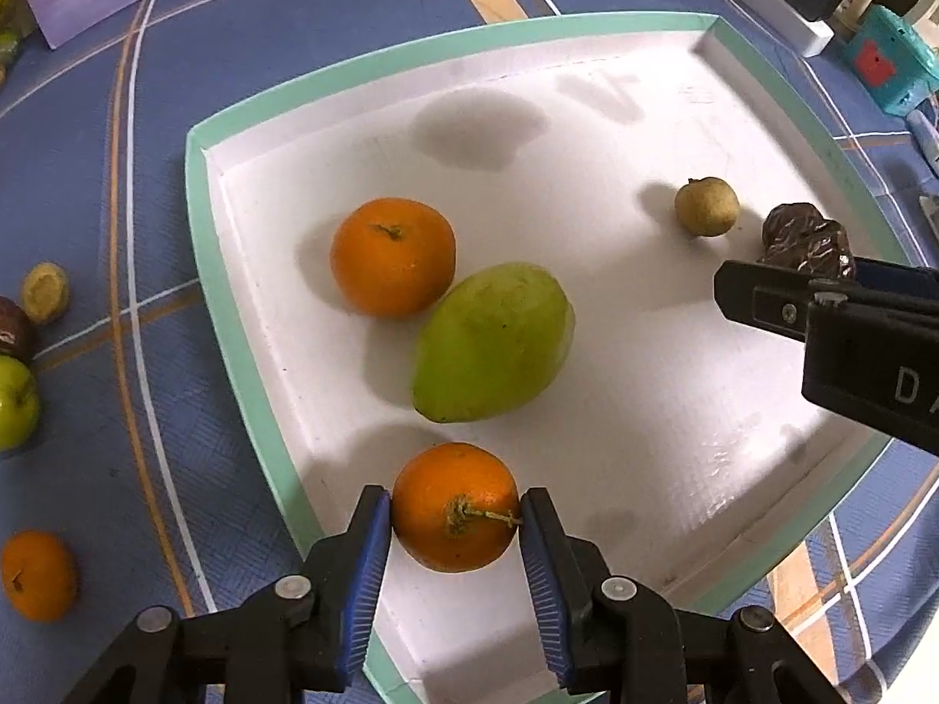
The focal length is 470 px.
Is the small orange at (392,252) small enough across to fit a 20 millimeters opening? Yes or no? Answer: No
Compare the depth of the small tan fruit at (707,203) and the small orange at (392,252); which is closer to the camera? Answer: The small orange
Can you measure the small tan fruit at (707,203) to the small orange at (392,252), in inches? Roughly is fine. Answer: 5 inches
